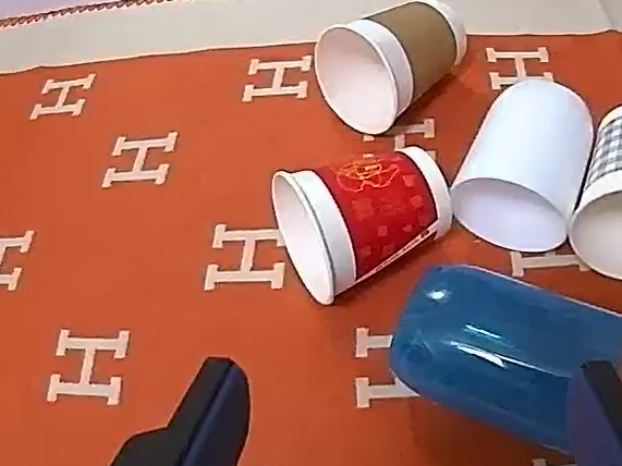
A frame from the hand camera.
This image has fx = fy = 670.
**Question:** If I'm looking into the lens and want the red paper cup at pixel (363, 223) moved next to the white cup at pixel (522, 164), do I move it to my right or left?
**Answer:** Left

**Question:** Which direction should the blue plastic cup at pixel (504, 350) be nudged, right or left, to bring it sideways toward the brown cup at pixel (389, 56) in the picture?
**Answer:** Left

**Question:** With pixel rows counted downward from the top edge, which has the larger row number, the brown cup at pixel (389, 56) or the blue plastic cup at pixel (504, 350)?
**Answer:** The blue plastic cup

**Question:** If x were measured rightward from the left edge, which of the blue plastic cup at pixel (504, 350) and the image centre would have the higher x, the centre or the object?
**Answer:** The object

**Question:** Seen from in front of a backlit sign showing this photo, does the white cup at pixel (522, 164) appear to the left or right of the red paper cup at pixel (363, 223)?
**Answer:** Right

**Question:** For a loop over y counting down from height-1 in top-left-origin pixel coordinates, which is reached first, the brown cup at pixel (389, 56) or the white cup at pixel (522, 164)?
**Answer:** The white cup

